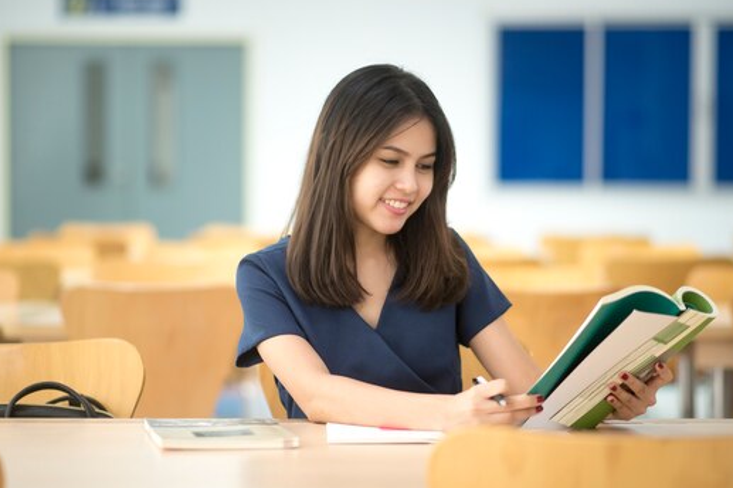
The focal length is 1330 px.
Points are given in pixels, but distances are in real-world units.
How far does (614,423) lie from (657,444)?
2.70 feet

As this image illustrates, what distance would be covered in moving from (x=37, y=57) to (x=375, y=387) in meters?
9.78

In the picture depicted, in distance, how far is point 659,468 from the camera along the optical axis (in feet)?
4.30

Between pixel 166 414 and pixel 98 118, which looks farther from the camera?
pixel 98 118

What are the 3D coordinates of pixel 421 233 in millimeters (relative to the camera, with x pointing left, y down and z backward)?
(-100, -19, -2413)

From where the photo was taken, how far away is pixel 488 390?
195cm

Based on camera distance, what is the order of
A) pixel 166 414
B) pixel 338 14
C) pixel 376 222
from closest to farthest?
pixel 376 222 < pixel 166 414 < pixel 338 14

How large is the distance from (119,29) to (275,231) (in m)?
2.18

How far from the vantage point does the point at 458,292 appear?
2390mm

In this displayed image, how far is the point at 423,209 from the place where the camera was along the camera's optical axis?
2.42m

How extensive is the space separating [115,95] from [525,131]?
348cm

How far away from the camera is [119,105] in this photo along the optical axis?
11.3 metres

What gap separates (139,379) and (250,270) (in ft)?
0.95

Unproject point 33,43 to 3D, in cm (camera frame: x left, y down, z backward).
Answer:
(283, -170, -1126)

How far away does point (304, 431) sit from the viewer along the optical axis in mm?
2014

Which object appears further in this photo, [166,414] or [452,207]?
[452,207]

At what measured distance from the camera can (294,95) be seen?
36.5 feet

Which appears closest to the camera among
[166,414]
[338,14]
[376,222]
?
[376,222]

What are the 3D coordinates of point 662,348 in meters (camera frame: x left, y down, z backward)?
(-0.43, 0.15, -1.91)

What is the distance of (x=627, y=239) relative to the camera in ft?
25.8

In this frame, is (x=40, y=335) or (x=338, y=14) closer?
(x=40, y=335)

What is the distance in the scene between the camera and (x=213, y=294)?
3838 mm

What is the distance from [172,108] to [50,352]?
29.6ft
